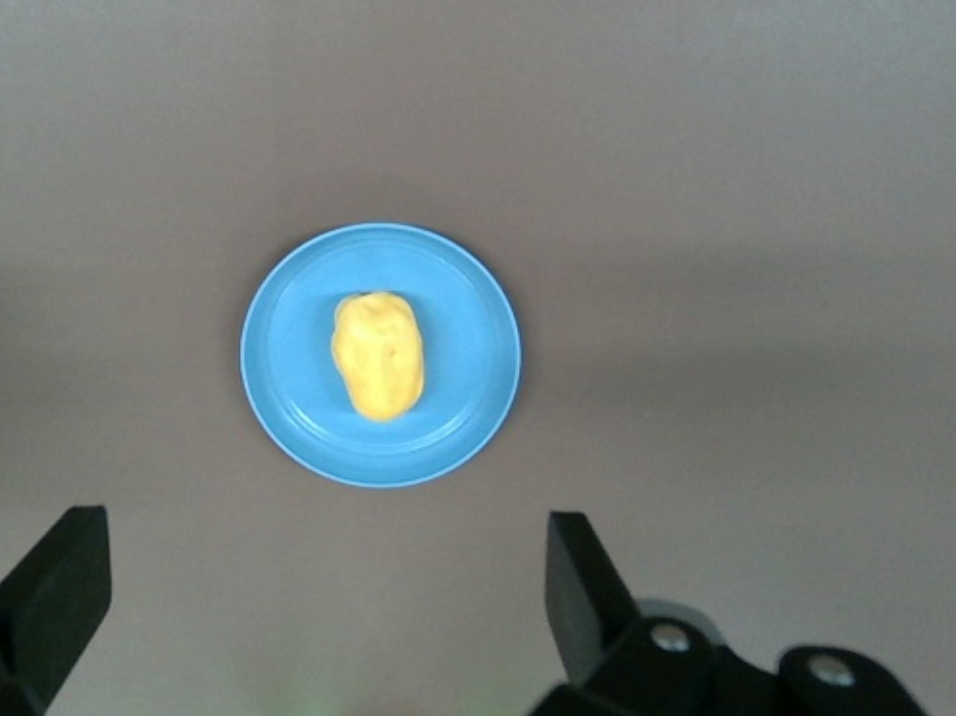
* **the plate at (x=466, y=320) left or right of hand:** Right.
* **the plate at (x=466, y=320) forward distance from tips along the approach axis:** 37 cm.
